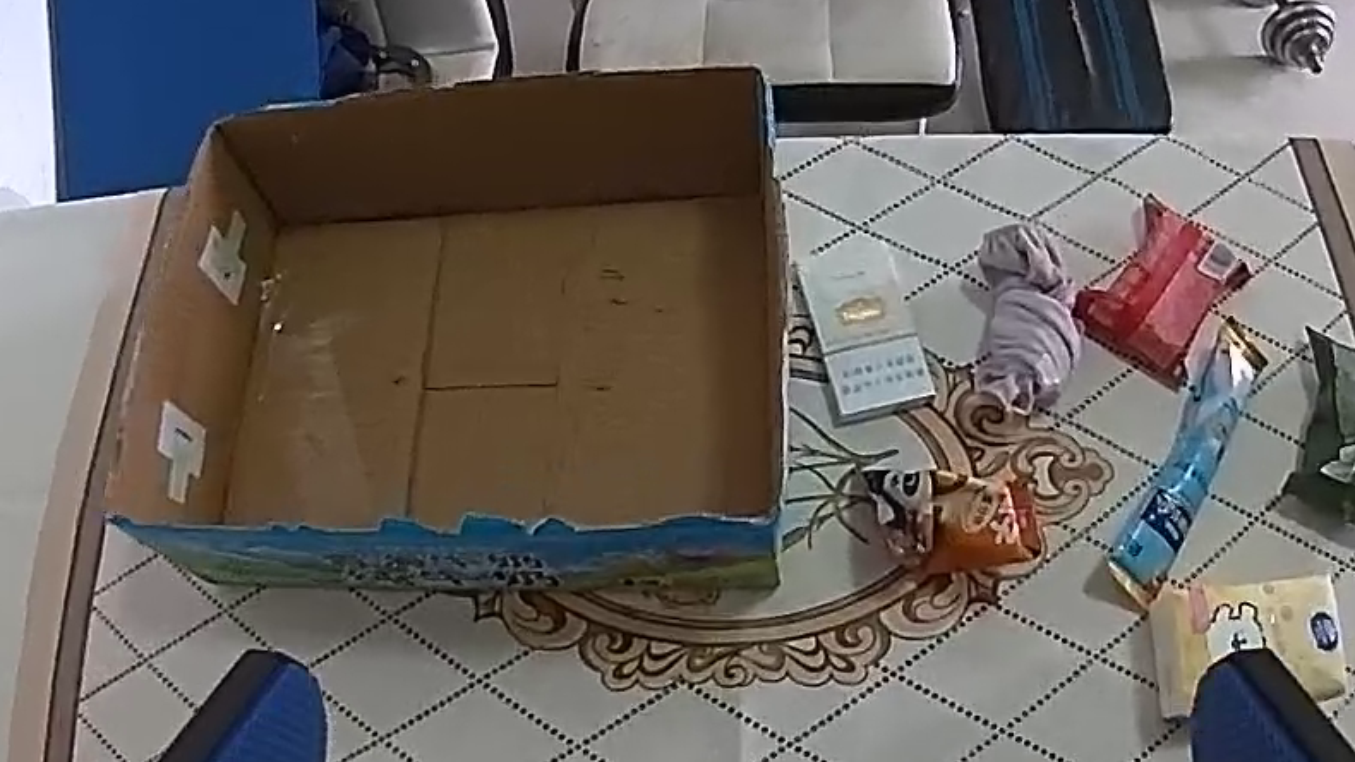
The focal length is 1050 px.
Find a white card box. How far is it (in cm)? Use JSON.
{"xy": [865, 340], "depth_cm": 59.6}
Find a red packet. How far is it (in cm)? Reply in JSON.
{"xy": [1162, 306], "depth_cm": 57.8}
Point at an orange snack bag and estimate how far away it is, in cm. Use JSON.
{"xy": [964, 520], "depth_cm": 50.6}
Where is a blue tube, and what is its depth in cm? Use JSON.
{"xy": [1187, 477], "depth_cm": 53.6}
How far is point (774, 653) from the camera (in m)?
0.52
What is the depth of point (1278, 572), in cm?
52.5
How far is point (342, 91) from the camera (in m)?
1.09
